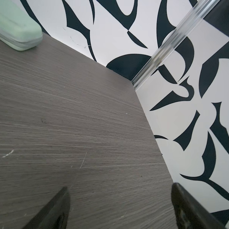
What vertical jog, in the end effector's frame, puts the fingertips in line with the pale green case at pixel (6,23)? Tell me briefly.
=> A correction of 11.6 cm up.
What forward advance puts the fingertips level with the pale green case at pixel (6,23)? Tell me briefly.
=> That'd be 19.4 cm.
how much left or right till im lined up with the pale green case at pixel (6,23)
Tell me briefly.
=> 19.5 cm to the left.
